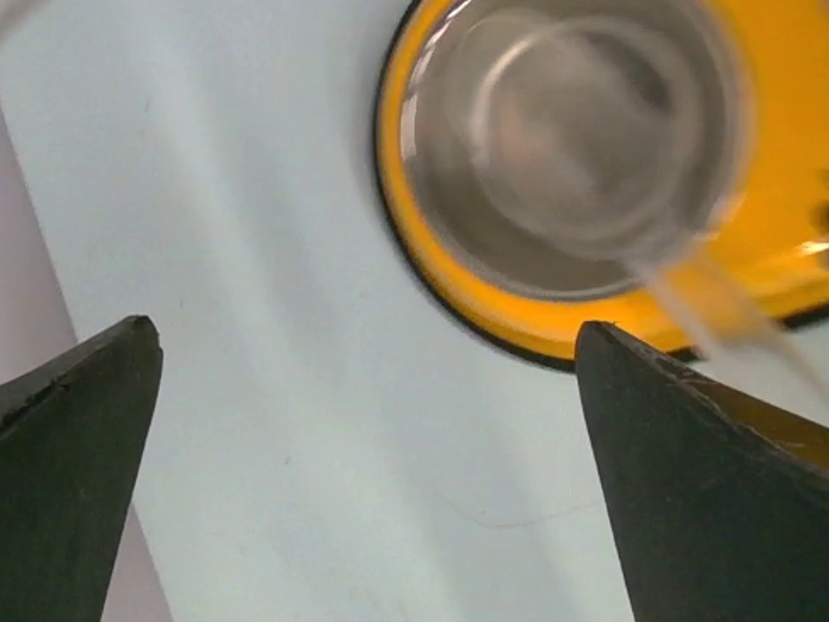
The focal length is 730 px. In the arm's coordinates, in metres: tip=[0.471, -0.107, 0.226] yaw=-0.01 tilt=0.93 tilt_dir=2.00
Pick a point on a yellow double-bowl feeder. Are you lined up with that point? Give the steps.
Yellow double-bowl feeder: pixel (739, 62)
Spot straight below the gripper: (578, 262)
Offset right in the picture ≈ 0.059 m
Offset up in the picture ≈ 0.076 m
Picture right, in the arm's axes = (cos(yaw), sin(yaw)) = (cos(-0.01), sin(-0.01)) = (1.000, -0.010)
Picture up, in the arm's axes = (-sin(yaw), cos(yaw)) = (0.010, 1.000)
Move = offset right * picture right + offset up * picture up = 0.059 * (1.000, -0.010) + 0.076 * (0.010, 1.000) = (0.060, 0.075) m
New position = tip + move = (0.471, -0.107) + (0.060, 0.075) = (0.531, -0.032) m
Length of the move = sqrt(0.060^2 + 0.075^2) = 0.096 m
Lined up (within 0.02 m)? 0.096 >= 0.02, so no
